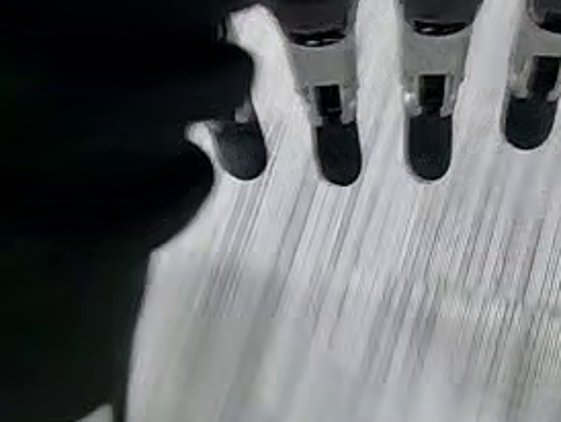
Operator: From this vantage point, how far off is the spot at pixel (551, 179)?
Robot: About 60.4 cm.
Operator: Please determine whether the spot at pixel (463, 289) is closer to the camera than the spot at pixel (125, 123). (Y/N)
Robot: N.
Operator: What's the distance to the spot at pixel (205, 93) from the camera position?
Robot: About 6.6 cm.
